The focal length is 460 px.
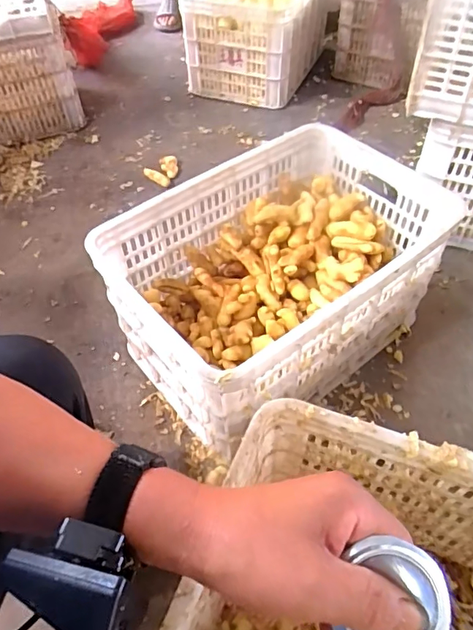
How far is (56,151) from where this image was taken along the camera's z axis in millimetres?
1359

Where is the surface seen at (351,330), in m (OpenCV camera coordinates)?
(0.179, 0.024, 0.723)

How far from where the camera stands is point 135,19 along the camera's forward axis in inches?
73.01

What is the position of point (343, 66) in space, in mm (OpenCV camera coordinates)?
(365, -849, 1587)

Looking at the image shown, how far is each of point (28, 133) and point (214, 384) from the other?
1.204 m

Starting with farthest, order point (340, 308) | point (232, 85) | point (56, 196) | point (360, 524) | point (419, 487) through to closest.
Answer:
point (232, 85) > point (56, 196) > point (340, 308) > point (419, 487) > point (360, 524)

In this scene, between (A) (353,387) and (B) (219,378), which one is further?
(A) (353,387)

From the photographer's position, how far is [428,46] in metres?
0.782

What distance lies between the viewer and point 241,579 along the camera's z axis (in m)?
0.215

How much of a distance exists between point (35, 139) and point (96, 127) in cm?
18.8

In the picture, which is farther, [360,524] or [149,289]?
[149,289]

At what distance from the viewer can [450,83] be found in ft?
2.628

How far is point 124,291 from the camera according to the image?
2.330ft

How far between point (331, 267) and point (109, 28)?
1.589 metres

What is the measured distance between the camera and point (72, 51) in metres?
1.480

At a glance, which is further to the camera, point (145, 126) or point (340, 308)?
point (145, 126)

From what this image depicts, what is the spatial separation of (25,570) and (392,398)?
72.1 cm

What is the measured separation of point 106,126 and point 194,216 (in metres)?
0.866

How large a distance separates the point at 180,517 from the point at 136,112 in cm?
155.6

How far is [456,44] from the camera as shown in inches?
29.75

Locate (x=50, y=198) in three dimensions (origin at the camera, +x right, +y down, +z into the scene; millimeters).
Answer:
(-498, -312, 1242)

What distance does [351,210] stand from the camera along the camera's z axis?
86.6 cm

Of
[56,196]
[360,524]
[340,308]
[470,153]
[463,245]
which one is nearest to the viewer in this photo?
[360,524]
